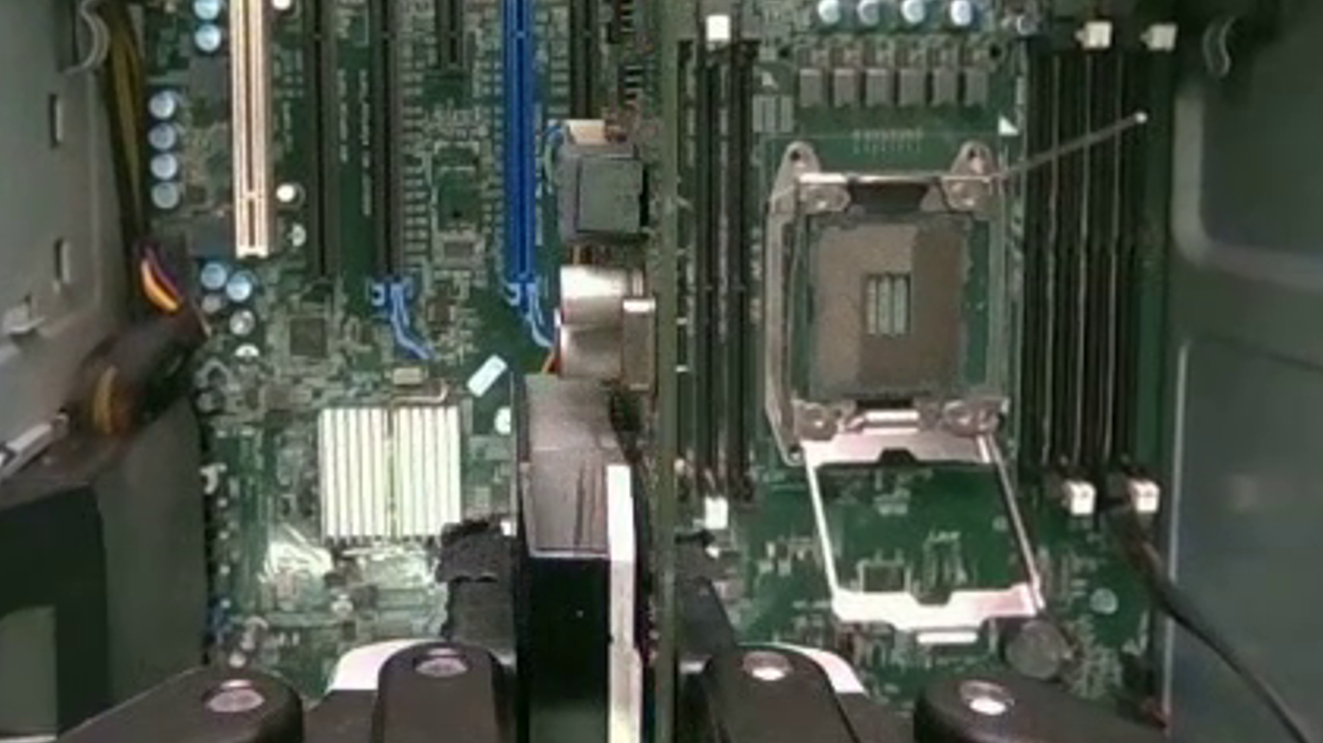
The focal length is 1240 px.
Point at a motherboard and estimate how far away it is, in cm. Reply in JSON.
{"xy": [911, 51], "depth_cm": 38.7}
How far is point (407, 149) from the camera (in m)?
0.386
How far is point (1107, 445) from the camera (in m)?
0.396
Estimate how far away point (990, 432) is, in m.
0.389
